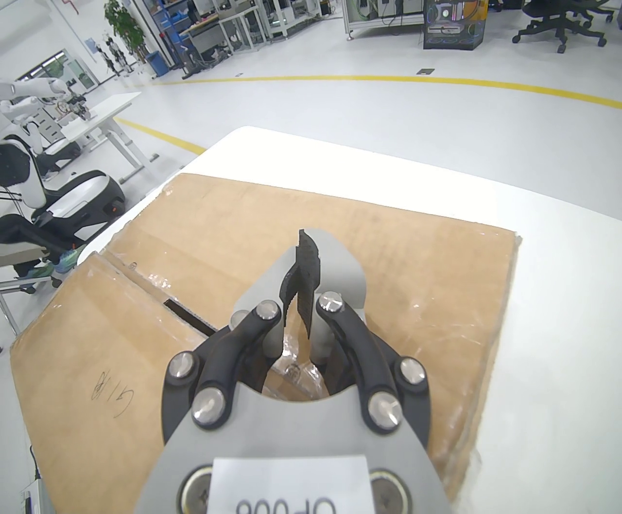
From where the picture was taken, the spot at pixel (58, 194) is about 1.65 m away.
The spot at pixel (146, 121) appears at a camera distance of 3.30 m.
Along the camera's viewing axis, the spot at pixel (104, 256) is 0.21 m out.
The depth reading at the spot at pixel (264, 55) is 3.55 m.
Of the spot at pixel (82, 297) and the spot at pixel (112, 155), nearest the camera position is the spot at pixel (82, 297).
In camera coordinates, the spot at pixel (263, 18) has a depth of 3.80 m.
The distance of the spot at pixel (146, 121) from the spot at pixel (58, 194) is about 2.26 m.
